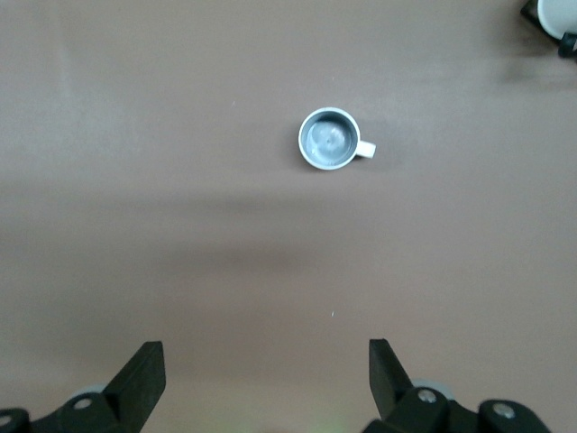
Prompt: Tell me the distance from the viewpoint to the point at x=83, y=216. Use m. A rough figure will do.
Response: Estimated at 0.64m.

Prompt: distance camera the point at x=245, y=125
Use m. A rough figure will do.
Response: About 0.58m.

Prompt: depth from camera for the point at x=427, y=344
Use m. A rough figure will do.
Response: Estimated at 0.61m.

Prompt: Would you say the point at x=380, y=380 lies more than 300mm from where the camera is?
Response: No.

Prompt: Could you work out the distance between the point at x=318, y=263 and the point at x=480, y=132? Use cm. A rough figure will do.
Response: My estimate is 33cm.

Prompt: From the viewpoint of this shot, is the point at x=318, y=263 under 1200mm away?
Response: Yes.

